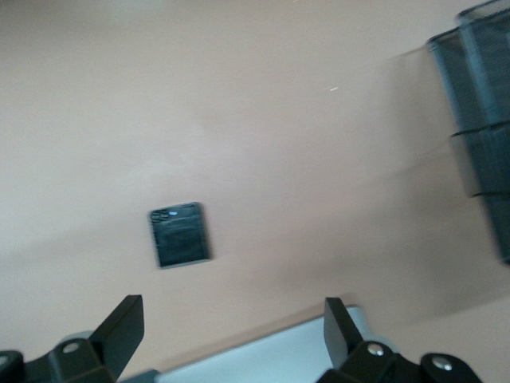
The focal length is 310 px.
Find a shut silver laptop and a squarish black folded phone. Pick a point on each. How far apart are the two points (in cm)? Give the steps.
Shut silver laptop: pixel (279, 351), depth ≈ 43.3 cm
Squarish black folded phone: pixel (180, 234), depth ≈ 43.8 cm
Gap across the image ≈ 21.7 cm
Depth gap = 43.8 - 43.3 = 0.5 cm
Total distance = √(gap across the image² + depth gap²) = √(21.7² + 0.5²) = 21.7 cm
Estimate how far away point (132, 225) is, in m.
0.441
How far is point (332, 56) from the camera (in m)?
0.426
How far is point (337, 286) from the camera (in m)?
0.435
